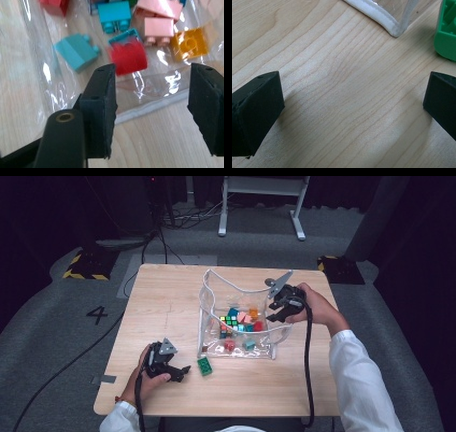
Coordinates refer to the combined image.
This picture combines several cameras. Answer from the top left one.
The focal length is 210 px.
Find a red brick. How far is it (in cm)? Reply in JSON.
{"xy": [128, 56], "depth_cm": 20.3}
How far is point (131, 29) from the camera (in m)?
0.217
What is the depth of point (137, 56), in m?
0.204
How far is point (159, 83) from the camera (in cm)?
24.1
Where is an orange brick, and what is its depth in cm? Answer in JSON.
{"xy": [190, 44], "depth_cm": 23.3}
